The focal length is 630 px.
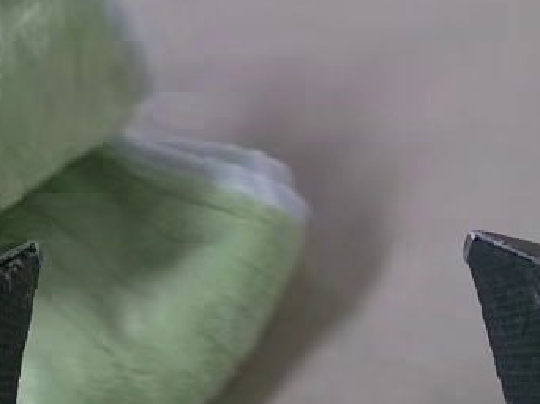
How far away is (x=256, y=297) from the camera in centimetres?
17.0

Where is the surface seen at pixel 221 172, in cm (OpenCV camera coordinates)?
(-1.5, -0.9, 19.1)

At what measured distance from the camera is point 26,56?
0.136 m

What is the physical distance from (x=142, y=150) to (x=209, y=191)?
1.18 inches

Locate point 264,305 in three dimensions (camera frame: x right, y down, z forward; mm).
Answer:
(-2, 28, 171)

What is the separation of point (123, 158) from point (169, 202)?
0.023 m

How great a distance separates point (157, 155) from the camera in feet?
0.653

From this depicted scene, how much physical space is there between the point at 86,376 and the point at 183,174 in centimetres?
6.8

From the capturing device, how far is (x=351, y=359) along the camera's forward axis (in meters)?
0.176

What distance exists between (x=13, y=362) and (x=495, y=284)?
0.073 metres

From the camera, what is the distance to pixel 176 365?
159 millimetres

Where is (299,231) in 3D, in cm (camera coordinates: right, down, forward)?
(0.8, 0.8, 17.9)

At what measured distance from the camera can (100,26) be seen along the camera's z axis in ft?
0.498

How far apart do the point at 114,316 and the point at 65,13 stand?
81 millimetres

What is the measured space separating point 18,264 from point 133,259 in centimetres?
9.4

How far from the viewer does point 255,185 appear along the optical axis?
0.186 m

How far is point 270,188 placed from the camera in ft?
0.605

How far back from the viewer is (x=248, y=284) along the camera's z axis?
0.170m
